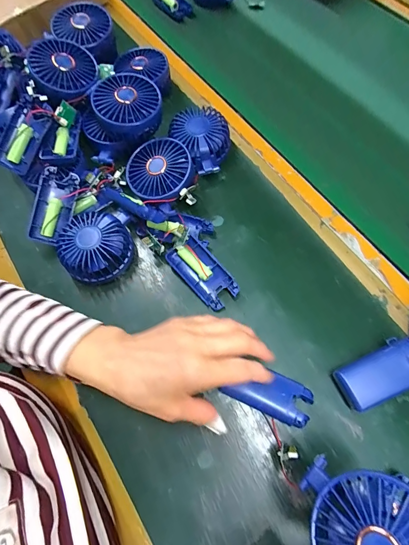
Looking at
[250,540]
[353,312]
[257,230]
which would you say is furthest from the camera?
[257,230]

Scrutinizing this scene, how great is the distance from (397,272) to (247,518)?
312 millimetres

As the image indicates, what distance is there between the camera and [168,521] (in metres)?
0.290

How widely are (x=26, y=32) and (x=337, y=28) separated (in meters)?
0.594

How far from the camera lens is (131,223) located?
39.3cm

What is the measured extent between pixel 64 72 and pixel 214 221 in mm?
279

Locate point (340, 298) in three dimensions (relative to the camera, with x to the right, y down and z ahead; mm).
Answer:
(161, 30, 364)

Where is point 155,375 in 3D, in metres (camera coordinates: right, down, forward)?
(-0.037, 0.077, 0.229)

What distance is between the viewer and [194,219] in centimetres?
40.1

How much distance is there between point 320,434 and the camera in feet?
1.030

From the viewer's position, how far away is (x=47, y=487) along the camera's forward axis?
0.211 meters

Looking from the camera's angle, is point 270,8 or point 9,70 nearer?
point 9,70

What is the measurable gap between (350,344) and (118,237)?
0.293 meters

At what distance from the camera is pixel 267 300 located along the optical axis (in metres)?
0.370

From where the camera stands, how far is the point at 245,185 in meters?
0.429

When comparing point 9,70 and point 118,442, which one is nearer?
point 118,442

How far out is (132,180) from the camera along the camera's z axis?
398 mm

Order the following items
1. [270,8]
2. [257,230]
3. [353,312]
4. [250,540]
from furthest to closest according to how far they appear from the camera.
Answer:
[270,8]
[257,230]
[353,312]
[250,540]

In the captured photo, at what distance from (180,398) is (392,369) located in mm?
216

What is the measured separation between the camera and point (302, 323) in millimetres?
357

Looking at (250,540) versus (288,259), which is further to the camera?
(288,259)

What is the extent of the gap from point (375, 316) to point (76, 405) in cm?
34.7

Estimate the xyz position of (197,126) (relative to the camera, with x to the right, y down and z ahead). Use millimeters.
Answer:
(-10, -199, 418)
